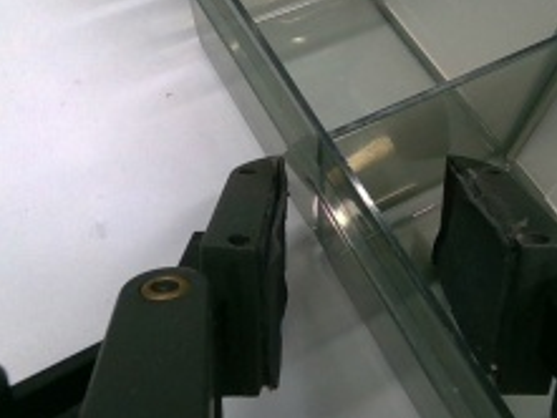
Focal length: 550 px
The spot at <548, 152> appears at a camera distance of 0.103 meters.
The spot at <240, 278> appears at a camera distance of 0.073 meters.
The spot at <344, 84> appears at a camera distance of 0.132 meters.
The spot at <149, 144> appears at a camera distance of 0.128 meters.
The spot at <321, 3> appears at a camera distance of 0.144 meters.
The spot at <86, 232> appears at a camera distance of 0.118 meters.
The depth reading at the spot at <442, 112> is 0.078 meters.
